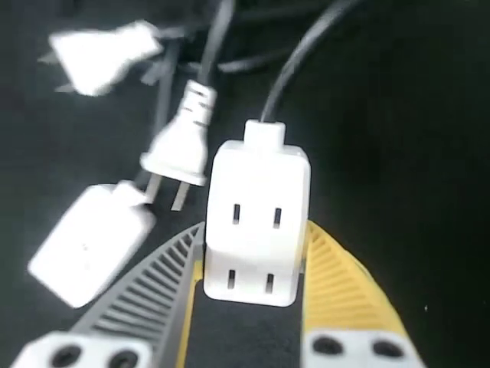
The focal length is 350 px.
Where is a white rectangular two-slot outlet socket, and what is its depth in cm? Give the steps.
Position in the image: (259, 191)
Opposite edges: (247, 302), (264, 150)
Size in the image = sqrt((264 - 247)**2 + (302 - 150)**2) = 153 px
Real size ~ 4.9 cm
Depth = focal length * real size / size in the image = 350 * 4.9 / 153 = 11.2 cm
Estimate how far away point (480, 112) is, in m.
0.135
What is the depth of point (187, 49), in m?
0.148
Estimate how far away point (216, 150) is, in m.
0.154
